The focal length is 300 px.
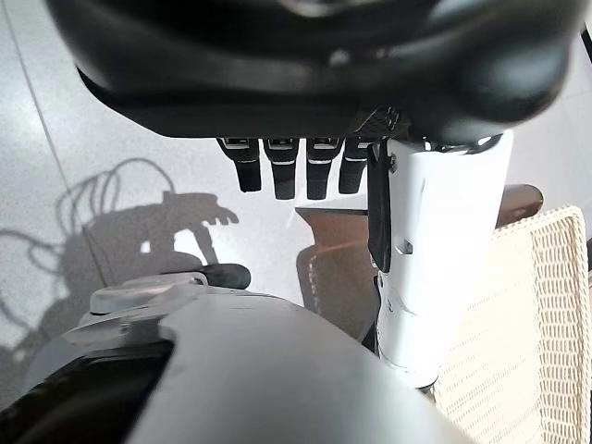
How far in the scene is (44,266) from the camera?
510 mm

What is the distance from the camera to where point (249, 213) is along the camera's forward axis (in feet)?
2.142

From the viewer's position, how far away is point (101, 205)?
21.61 inches

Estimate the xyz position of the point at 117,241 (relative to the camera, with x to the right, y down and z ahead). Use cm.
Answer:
(-33.8, 4.6, 55.2)

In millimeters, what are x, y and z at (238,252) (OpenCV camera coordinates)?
(-137, 76, 632)

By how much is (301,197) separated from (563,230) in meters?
0.472

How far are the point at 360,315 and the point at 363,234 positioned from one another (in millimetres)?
195

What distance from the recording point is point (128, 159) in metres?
0.574

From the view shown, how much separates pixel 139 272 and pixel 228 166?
0.883ft

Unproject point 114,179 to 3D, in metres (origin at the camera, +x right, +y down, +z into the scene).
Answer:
(-0.351, -0.068, 0.562)

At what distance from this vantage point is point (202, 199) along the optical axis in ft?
2.025

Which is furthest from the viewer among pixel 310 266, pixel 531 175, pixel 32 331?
pixel 531 175

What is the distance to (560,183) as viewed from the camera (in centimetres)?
120.8

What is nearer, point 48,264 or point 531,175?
point 48,264

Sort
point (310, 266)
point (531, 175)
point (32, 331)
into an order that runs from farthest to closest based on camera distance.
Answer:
point (531, 175), point (310, 266), point (32, 331)

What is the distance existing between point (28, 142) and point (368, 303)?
746 millimetres

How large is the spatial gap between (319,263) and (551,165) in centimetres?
111.6

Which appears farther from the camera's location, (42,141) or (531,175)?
(531,175)

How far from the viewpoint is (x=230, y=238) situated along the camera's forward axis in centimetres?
63.0

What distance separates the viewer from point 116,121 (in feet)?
1.889

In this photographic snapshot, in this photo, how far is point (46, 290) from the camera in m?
0.508

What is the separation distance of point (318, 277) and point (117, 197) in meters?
0.437

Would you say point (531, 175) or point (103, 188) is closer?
point (103, 188)
